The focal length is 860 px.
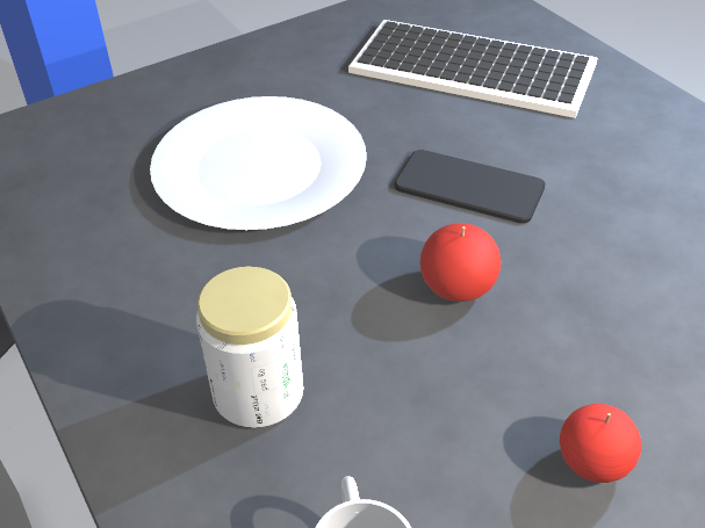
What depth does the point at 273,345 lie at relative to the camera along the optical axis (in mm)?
679

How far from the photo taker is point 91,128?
107.5 cm

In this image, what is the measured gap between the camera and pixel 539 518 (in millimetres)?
687

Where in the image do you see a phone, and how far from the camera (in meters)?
(470, 186), 0.967 meters

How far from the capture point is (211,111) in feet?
3.510

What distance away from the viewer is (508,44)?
3.817ft

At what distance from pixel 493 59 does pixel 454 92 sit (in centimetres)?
7.8

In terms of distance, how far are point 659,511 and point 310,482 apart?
27.8cm

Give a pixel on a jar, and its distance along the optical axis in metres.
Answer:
(251,346), 0.674 metres

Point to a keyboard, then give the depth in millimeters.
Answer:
(476, 67), 1130 millimeters

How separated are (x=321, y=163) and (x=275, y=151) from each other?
2.36 inches

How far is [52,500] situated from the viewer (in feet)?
5.139

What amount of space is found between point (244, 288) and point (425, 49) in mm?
592

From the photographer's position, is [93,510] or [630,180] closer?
[93,510]

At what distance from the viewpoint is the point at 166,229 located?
937 millimetres

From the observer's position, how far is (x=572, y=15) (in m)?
2.786

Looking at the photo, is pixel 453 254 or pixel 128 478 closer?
pixel 128 478

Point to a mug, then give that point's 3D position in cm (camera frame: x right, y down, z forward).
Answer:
(361, 520), at (0.7, 18.6, 62.4)

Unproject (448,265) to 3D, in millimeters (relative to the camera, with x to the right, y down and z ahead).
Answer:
(90, 1, 807)

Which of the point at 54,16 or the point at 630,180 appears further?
the point at 54,16

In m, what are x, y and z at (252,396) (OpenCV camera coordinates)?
(-0.083, 0.110, 0.713)
